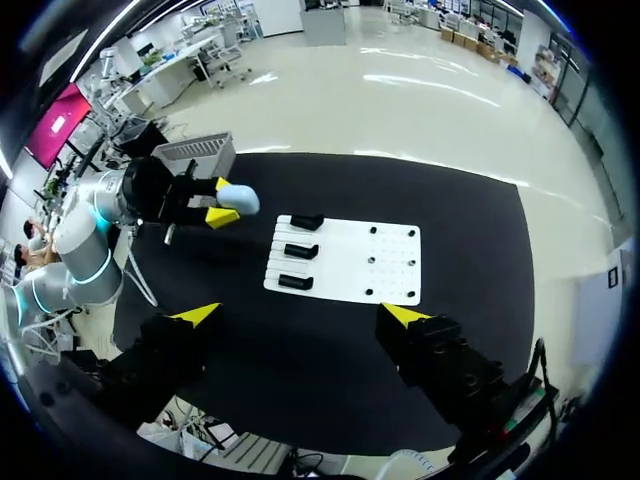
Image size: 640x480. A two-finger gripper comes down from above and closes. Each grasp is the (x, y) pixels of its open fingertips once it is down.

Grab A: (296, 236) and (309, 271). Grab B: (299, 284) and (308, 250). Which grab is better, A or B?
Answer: A

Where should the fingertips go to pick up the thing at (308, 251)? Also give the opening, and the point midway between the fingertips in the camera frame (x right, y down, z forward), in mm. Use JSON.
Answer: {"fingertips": [[301, 264], [304, 243]], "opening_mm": 42, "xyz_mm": [-10, 38, 399]}

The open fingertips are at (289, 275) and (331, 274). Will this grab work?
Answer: No

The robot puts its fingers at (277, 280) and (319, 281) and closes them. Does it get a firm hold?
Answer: Yes

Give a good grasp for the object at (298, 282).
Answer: [[296, 294], [299, 273]]

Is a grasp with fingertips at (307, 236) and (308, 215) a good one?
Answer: Yes

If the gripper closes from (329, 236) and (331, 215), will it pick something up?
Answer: No

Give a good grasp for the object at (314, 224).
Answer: [[306, 211], [309, 242]]

